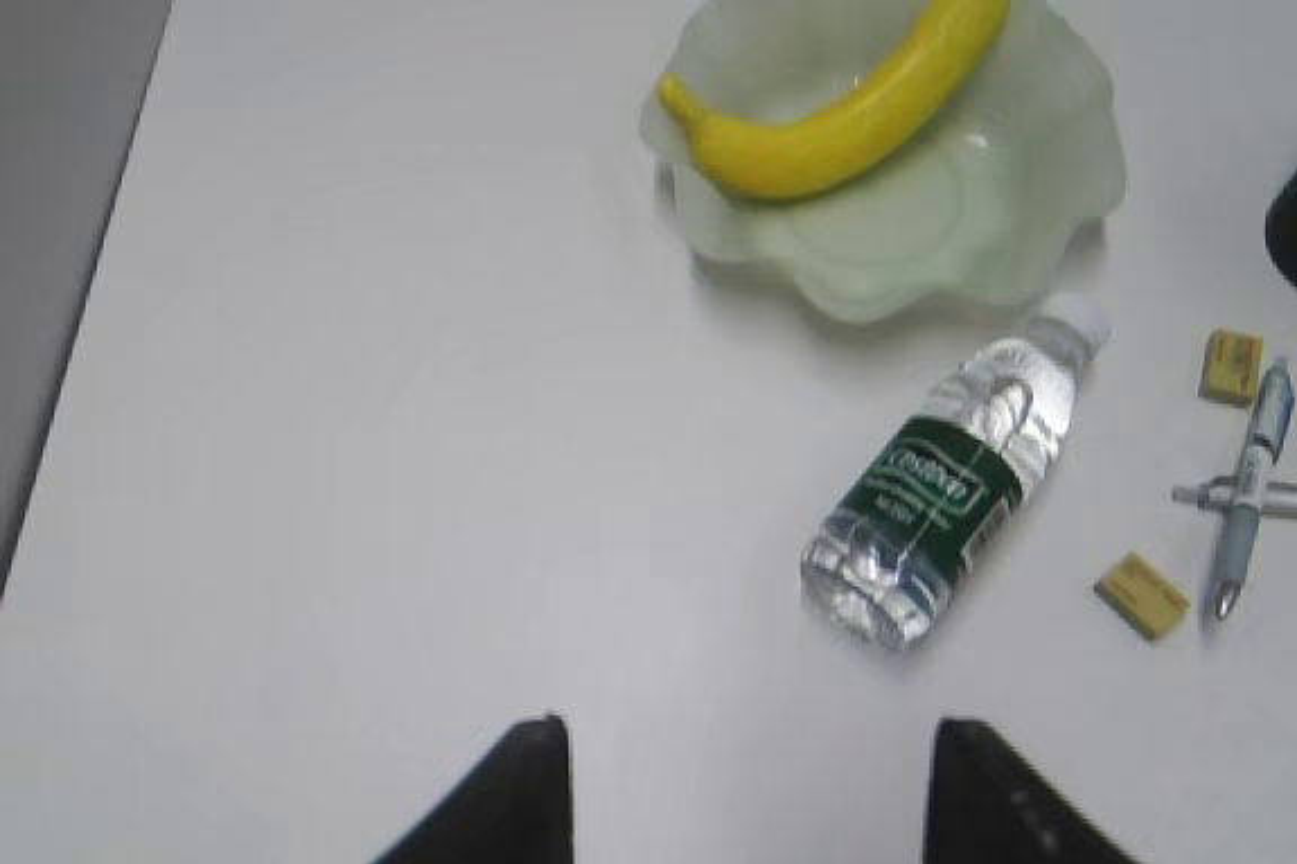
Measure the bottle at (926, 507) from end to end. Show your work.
Real span ≈ 17.5 cm
Endpoints: (841, 623), (1082, 298)
Span in the image = √((1082 - 841)² + (623 - 298)²) = 405 px
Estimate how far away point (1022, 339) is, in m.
0.48
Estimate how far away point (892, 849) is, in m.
0.43
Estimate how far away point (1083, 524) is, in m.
0.48
